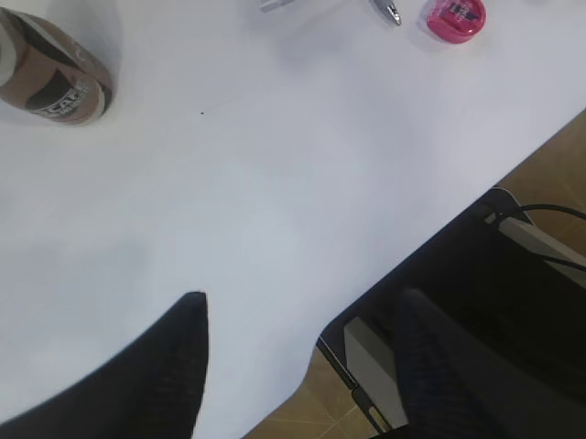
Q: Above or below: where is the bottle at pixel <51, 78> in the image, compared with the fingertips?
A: above
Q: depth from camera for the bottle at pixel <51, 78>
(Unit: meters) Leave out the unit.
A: 0.270
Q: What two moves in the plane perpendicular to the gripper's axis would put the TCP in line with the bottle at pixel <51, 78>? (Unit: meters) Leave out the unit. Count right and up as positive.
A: (-0.147, 0.046)
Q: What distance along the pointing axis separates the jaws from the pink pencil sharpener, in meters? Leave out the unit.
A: 0.278
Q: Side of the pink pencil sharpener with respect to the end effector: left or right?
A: right
